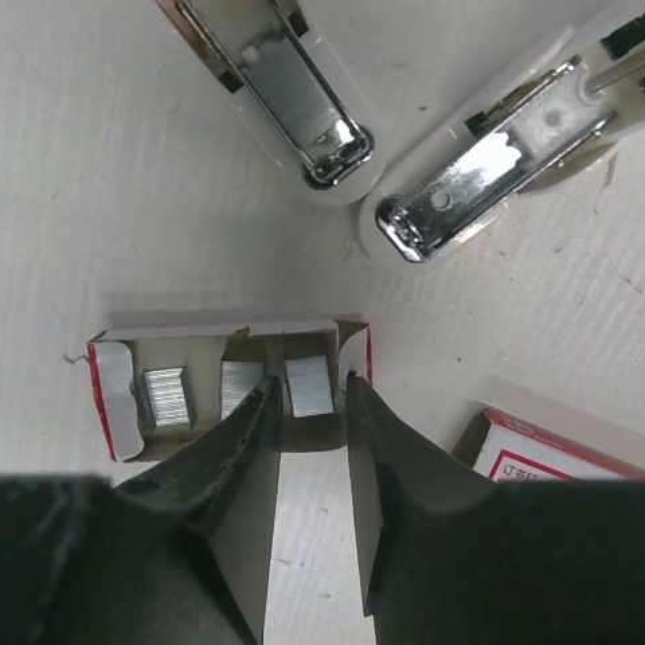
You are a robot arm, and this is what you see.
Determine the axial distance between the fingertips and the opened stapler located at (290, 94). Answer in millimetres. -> It's 31 mm.
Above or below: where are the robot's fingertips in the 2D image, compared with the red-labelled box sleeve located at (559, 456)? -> In the 2D image, the robot's fingertips are above the red-labelled box sleeve located at (559, 456).
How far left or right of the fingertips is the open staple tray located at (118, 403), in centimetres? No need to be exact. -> 6 cm to the left or so.
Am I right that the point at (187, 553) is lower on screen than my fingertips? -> Yes.
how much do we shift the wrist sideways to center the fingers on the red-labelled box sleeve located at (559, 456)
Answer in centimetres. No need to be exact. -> Probably 7 cm to the right.
